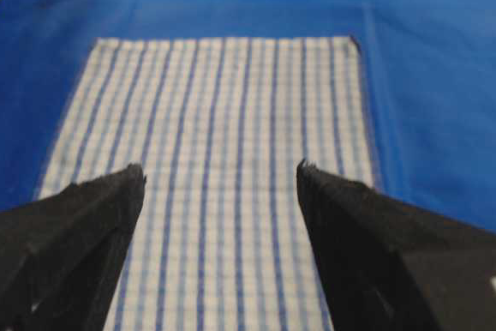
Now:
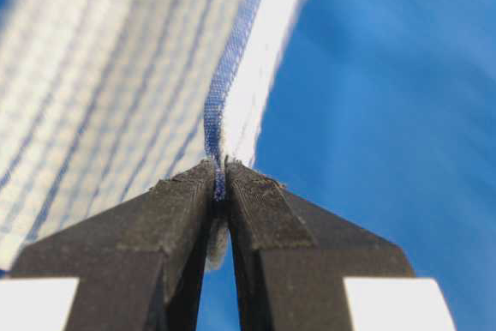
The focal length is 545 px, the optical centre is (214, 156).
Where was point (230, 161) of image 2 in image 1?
moved
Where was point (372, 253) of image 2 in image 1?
on the gripper
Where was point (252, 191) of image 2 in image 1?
on the gripper
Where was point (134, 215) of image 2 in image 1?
on the gripper
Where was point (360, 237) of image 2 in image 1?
on the gripper
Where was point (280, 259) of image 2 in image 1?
on the gripper
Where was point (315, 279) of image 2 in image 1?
on the gripper
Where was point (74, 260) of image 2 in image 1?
on the gripper
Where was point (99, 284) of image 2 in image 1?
on the gripper
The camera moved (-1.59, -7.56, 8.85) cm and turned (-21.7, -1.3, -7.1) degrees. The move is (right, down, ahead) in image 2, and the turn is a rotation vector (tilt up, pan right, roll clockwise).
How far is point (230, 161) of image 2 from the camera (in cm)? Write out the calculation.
Same point in image 1: it moved, so can't triangulate
Depth by eye ~ 15.7 cm
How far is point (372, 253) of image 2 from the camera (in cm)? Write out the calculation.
Same point in image 1: it moves with the camera, so can't triangulate
Depth by eye ~ 9.0 cm
